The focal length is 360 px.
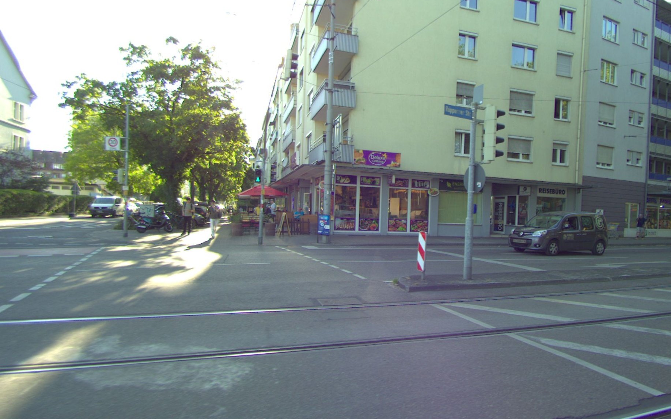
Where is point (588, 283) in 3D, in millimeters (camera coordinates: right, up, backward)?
(5471, -1533, -7664)

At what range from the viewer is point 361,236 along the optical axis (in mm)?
17454

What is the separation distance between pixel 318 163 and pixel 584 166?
17858 mm

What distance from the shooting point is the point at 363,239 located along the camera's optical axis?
16.4 meters

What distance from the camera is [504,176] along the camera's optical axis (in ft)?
70.9

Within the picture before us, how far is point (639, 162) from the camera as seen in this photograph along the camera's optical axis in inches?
1034

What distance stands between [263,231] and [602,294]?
14099mm

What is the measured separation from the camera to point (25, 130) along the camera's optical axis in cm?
4302

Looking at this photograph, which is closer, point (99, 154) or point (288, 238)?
point (288, 238)

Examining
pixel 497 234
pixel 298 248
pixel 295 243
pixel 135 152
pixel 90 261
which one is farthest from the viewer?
pixel 497 234

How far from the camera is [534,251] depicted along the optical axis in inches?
566

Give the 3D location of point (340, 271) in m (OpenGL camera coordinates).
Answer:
(0.12, -1.38, -8.27)

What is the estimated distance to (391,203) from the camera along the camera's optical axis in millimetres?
24006

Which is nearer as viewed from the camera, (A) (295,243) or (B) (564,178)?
(A) (295,243)

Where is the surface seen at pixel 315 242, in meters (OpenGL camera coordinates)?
(-0.84, -1.37, -15.56)

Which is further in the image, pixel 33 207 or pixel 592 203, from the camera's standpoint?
pixel 33 207

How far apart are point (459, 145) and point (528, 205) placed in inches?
235

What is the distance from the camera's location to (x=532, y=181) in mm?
20991

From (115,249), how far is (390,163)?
12.2m

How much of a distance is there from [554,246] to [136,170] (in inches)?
2260

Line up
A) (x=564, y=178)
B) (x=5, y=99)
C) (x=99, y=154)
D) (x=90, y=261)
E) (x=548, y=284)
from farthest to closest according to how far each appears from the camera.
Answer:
1. (x=99, y=154)
2. (x=5, y=99)
3. (x=564, y=178)
4. (x=90, y=261)
5. (x=548, y=284)

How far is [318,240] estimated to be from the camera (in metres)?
16.0

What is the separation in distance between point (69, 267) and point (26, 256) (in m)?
2.48
